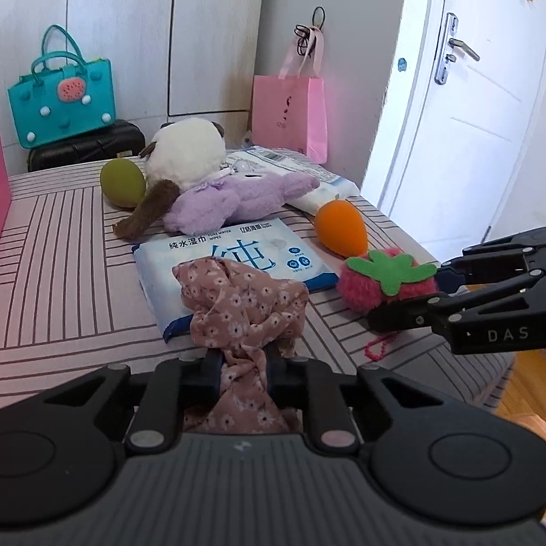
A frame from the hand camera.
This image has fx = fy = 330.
Find the true width of the plush at pixel (239,197). I need it in cm. Answer: 3.9 cm
How long is the plush at pixel (239,197), in cm? Answer: It's 12.2 cm long.
Any idea how far the brown floral cloth at pixel (244,309) is from the plush at pixel (239,197), in cm? Answer: Estimated: 11.8 cm.
How far is the teal felt bag at pixel (63,103) away from the pink bag at pixel (288,105), in cm? Answer: It comes to 66.1 cm.
